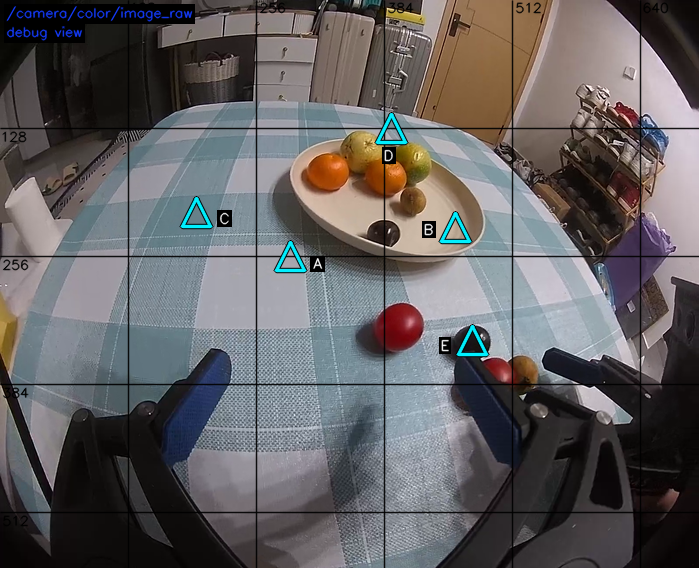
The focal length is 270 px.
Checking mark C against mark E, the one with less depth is mark E.
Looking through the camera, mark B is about 0.258 m away.
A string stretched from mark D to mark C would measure 0.372 m.
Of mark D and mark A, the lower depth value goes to mark A.
